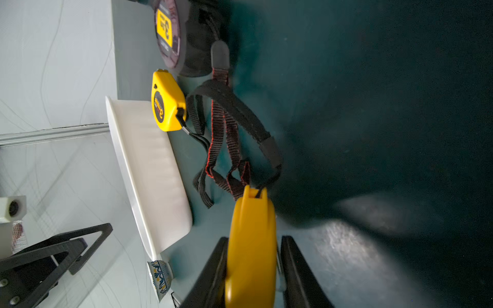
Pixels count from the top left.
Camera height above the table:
9.1 centimeters.
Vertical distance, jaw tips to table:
3.9 centimeters.
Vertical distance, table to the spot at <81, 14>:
5.8 centimeters.
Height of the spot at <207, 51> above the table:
2.2 centimeters.
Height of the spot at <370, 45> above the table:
0.0 centimeters.
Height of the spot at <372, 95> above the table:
0.0 centimeters.
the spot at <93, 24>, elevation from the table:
3.8 centimeters.
